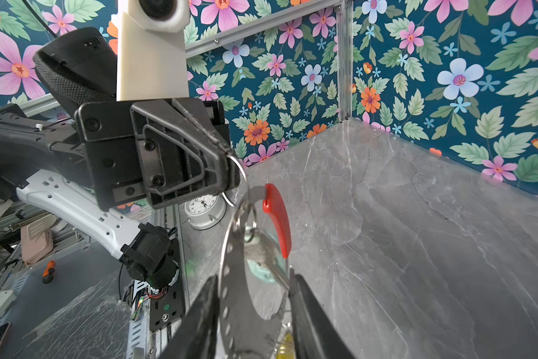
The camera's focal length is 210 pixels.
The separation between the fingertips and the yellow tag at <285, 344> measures 33 mm.
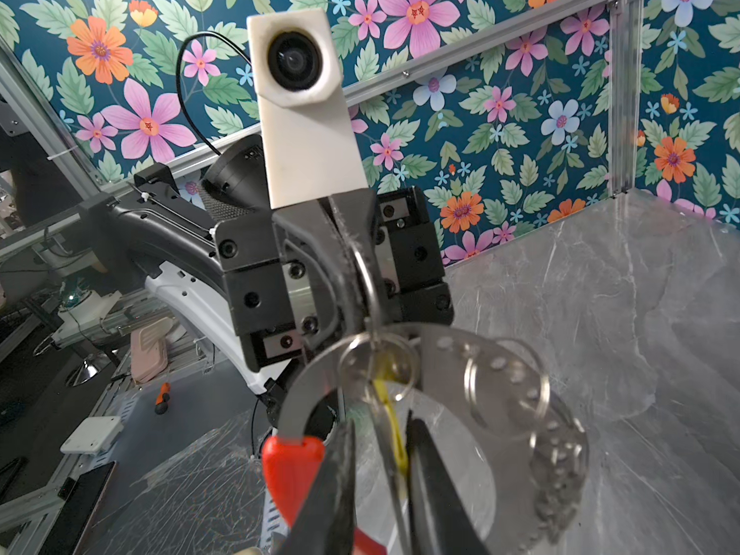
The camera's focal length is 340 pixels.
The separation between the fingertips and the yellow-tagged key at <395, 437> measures 14 mm.
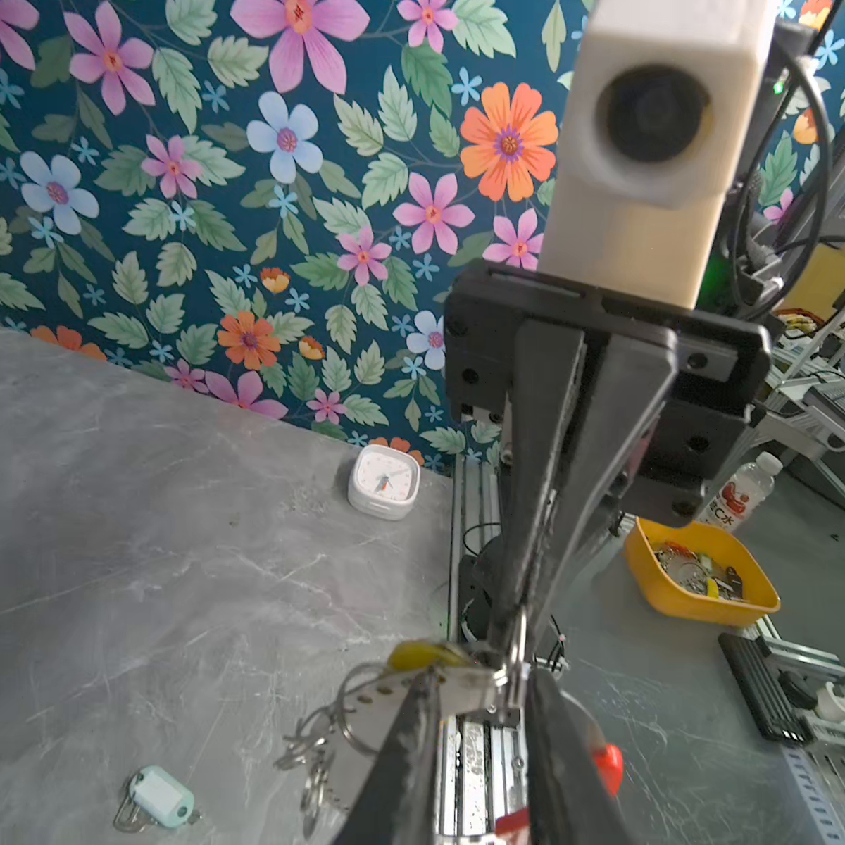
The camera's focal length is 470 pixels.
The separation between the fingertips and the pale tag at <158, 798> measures 398 mm.
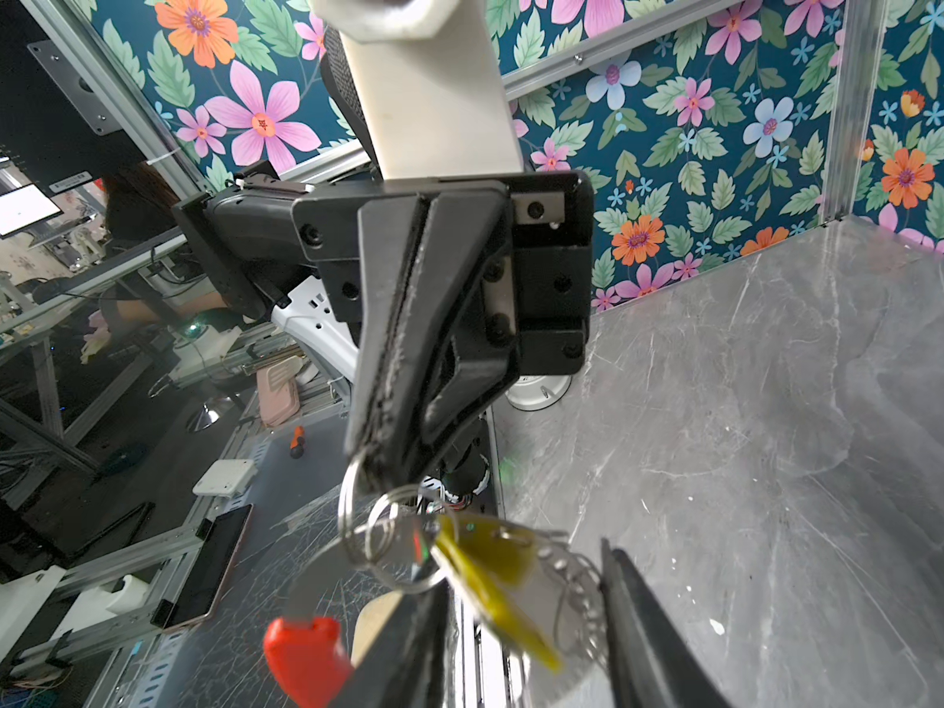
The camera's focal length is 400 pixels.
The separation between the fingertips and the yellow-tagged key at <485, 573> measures 12 mm.
